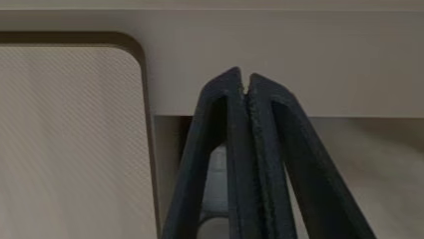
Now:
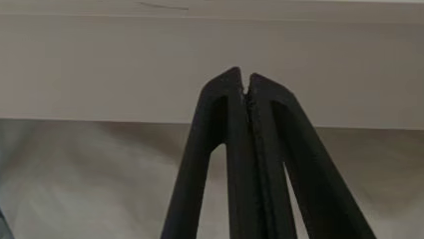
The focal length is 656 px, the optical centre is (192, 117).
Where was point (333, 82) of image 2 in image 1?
out of view
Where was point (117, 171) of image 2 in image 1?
[375, 170]
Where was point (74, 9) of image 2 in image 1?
out of view
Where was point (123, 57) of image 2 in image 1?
out of view
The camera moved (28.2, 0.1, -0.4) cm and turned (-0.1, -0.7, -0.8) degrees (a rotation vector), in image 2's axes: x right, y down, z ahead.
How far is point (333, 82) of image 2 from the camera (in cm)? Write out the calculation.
In image 1: out of view, so can't triangulate
Depth by eye: about 40.3 cm
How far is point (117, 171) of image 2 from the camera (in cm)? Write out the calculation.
In image 1: (375, 170)
Lens distortion: small
With the camera's turn undone = (375, 170) rotated by (0.1, 0.7, 0.8) degrees = (383, 172)
Disparity in x = 383 - 117 = 266 px
Pixels from centre = 383 - 192 = 191 px
Depth = (focal length * move right - pixels from centre * move ahead) / disparity = (656 * 28.2 - 191 * (-0.4)) / 266 = (18499.2 - (-76.4)) / 266 = 18575.6 / 266 = 69.8 cm
